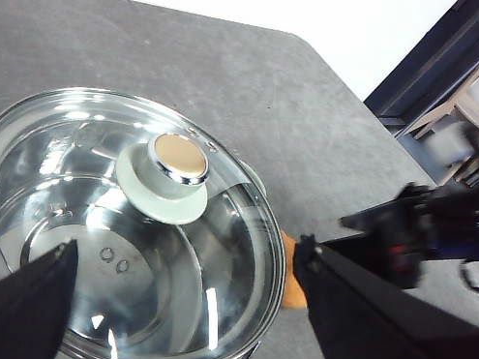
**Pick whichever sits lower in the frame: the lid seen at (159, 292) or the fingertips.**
the lid seen at (159, 292)

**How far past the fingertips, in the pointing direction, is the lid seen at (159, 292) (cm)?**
22.3

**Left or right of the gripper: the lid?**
left

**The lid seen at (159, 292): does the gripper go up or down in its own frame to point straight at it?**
down

